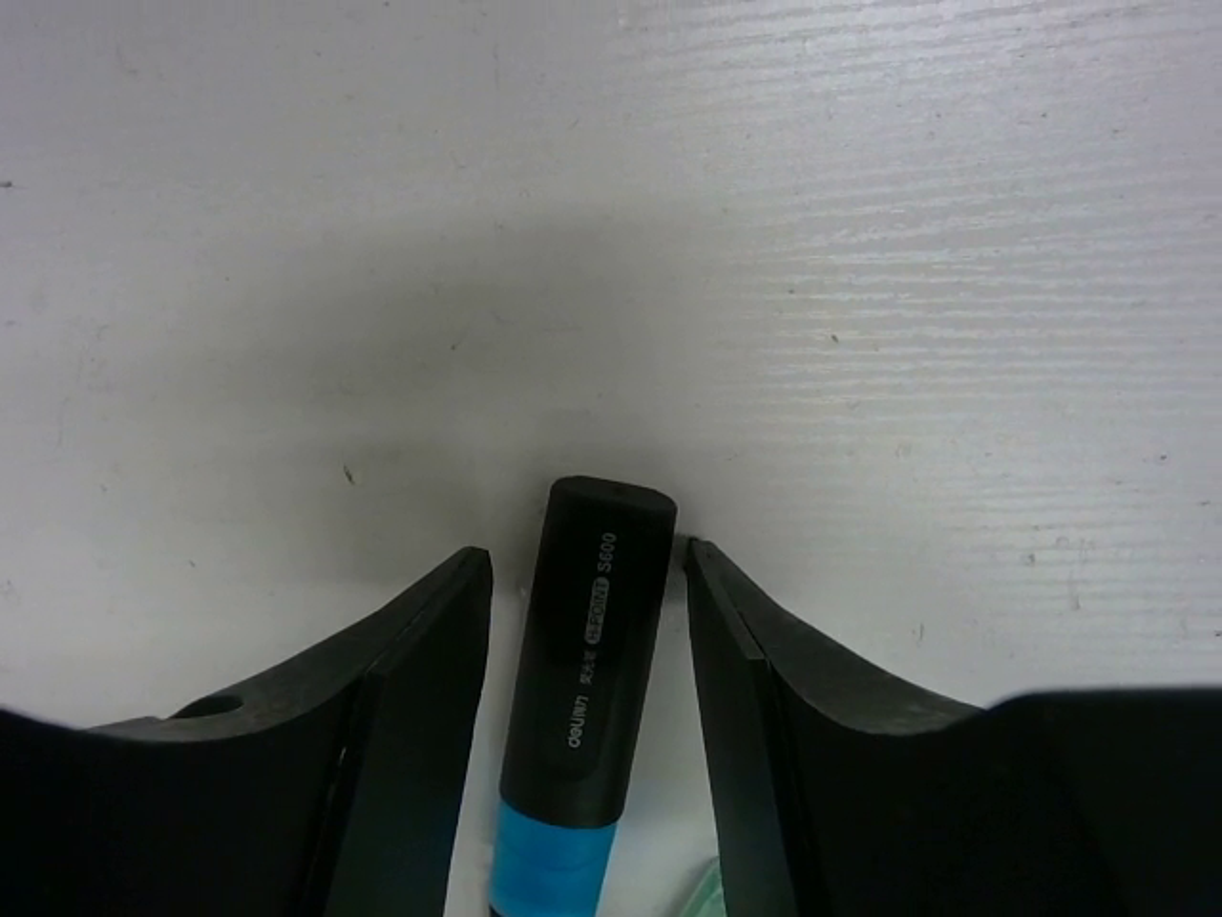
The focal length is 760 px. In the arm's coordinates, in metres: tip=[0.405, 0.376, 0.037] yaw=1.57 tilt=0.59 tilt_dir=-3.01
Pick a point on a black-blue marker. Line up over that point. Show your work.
Black-blue marker: pixel (608, 533)
Where the gripper would land: (588, 561)
Error right in the image ≈ 0.005 m
Error up in the image ≈ 0.010 m
Image right, in the arm's axes = (cos(yaw), sin(yaw)) = (cos(1.57), sin(1.57)) = (0.001, 1.000)
Image up, in the arm's axes = (-sin(yaw), cos(yaw)) = (-1.000, 0.001)
Move = error right · image right + error up · image up = 0.005 · (0.001, 1.000) + 0.010 · (-1.000, 0.001) = (-0.010, 0.005) m
Target = tip + move = (0.405, 0.376) + (-0.010, 0.005) = (0.395, 0.381) m
Distance to move = √((-0.010)² + 0.005²) = 0.011 m
Lined up already (within 0.02 m)? 0.011 < 0.02, so yes
